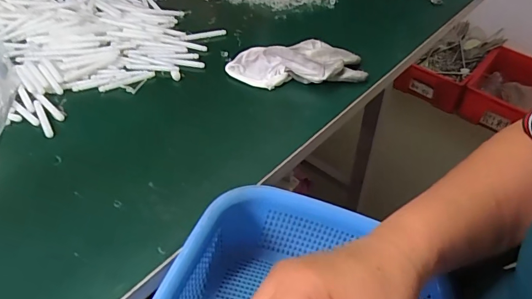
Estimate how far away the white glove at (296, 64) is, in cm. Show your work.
Edge pixels: (225, 70), (361, 59)
Actual size: about 16.0 cm
Size in the image = sqrt((361 - 225)^2 + (70 - 59)^2) = 136 px
Focal length: about 410 px
Depth = focal length * actual size / size in the image = 410 * 16.0 / 136 = 48.2 cm
